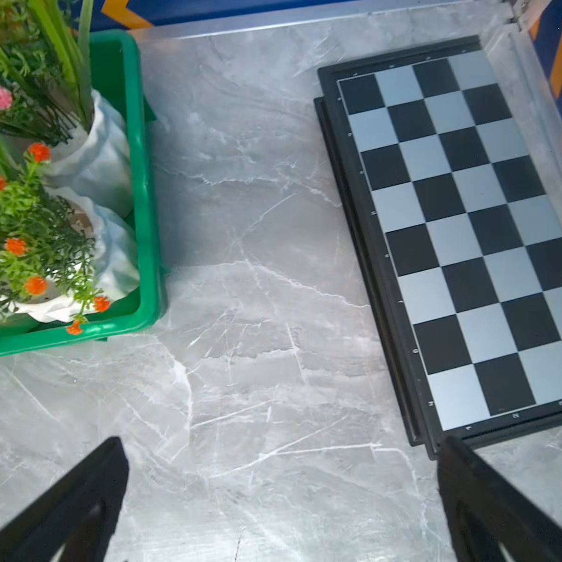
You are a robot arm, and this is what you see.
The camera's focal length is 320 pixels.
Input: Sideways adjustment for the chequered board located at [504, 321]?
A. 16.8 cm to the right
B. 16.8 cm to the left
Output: A
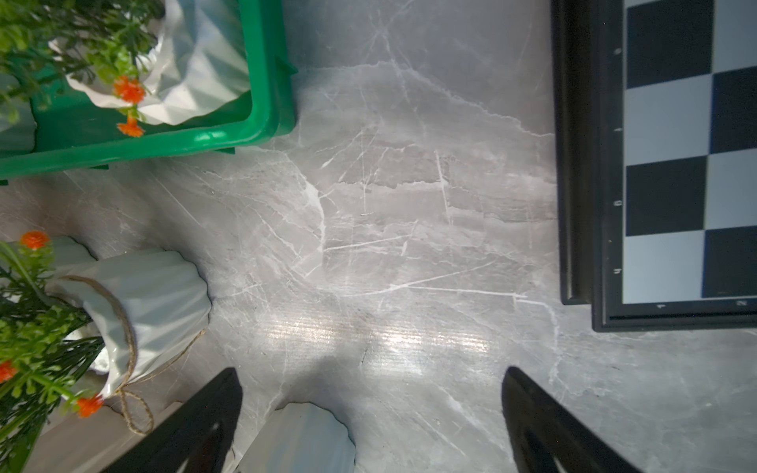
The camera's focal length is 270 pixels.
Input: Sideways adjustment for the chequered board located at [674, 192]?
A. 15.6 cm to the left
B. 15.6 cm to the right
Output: B
